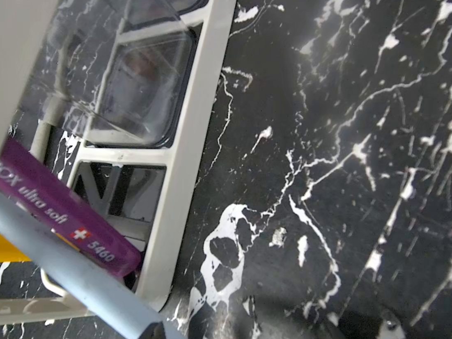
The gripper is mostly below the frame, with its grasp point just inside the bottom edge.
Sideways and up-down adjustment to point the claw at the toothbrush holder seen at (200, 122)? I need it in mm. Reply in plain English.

Just 22 mm left and 48 mm up.

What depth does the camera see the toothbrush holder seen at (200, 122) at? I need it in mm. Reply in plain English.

Looks like 143 mm.

